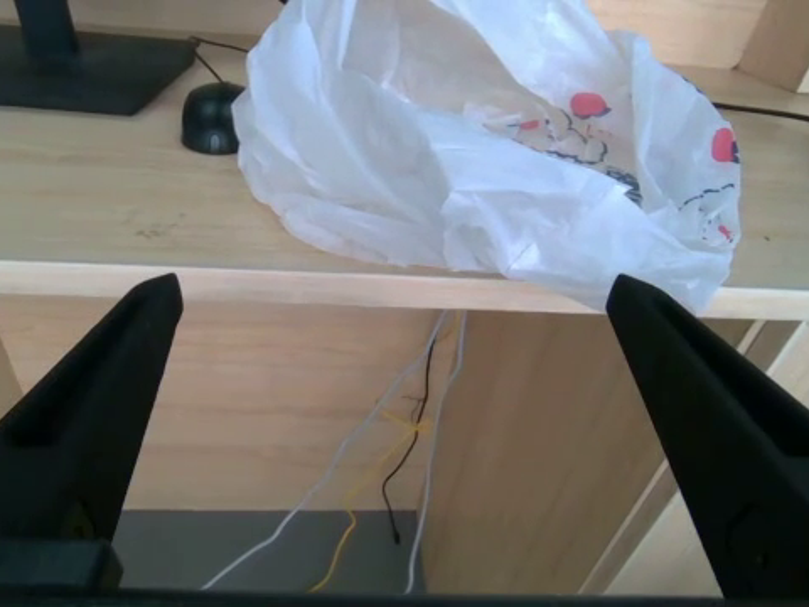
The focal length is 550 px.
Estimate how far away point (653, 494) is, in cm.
39.2
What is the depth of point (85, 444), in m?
0.084
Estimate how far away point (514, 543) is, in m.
0.645
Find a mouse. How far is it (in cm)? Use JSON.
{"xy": [208, 137], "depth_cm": 36.3}
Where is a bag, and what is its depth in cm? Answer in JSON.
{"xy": [477, 137], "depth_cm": 18.6}
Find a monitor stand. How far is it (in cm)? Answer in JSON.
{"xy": [39, 66], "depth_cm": 46.5}
